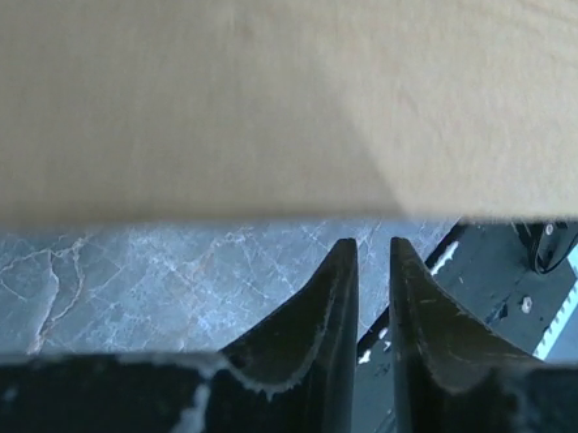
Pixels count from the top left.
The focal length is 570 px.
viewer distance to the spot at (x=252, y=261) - 27 centimetres
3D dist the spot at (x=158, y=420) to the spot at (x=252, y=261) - 24 centimetres
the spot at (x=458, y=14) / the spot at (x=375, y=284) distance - 25 centimetres
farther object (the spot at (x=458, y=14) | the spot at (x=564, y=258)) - the spot at (x=564, y=258)
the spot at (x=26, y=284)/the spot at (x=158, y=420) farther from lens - the spot at (x=26, y=284)
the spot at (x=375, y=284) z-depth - 31 centimetres
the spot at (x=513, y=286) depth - 37 centimetres
